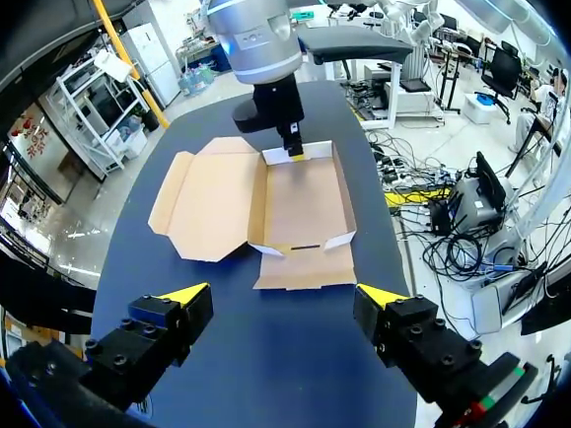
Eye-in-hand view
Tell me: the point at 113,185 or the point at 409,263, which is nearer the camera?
the point at 409,263

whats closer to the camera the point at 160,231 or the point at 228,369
the point at 228,369

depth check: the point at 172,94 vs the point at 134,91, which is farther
the point at 172,94

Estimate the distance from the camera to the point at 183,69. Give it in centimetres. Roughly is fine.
335cm

